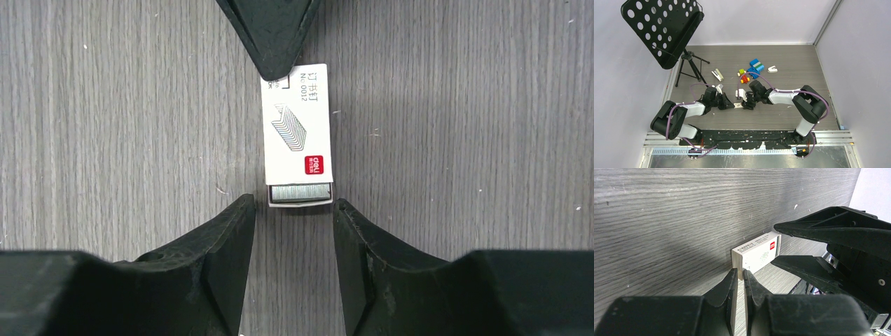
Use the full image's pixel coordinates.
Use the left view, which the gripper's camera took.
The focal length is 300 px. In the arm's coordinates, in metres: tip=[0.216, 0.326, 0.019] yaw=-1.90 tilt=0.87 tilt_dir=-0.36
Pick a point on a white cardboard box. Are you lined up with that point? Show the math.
White cardboard box: at (297, 126)
Going straight down, the gripper lands at: (292, 203)
Gap right in the picture: about 0.002 m
Gap up in the picture: about 0.037 m
Picture right, in the arm's axes = (cos(yaw), sin(yaw)) = (cos(-1.90), sin(-1.90)) = (-0.323, -0.946)
Picture up, in the arm's axes = (-sin(yaw), cos(yaw)) = (0.946, -0.323)
Move = gap right * picture right + gap up * picture up = 0.002 * (-0.323, -0.946) + 0.037 * (0.946, -0.323) = (0.034, -0.014) m
Target = tip + move = (0.216, 0.326) + (0.034, -0.014) = (0.250, 0.312) m
Distance to move = sqrt(0.034^2 + (-0.014)^2) = 0.037 m
Lined up (within 0.02 m)? 0.037 >= 0.02, so no
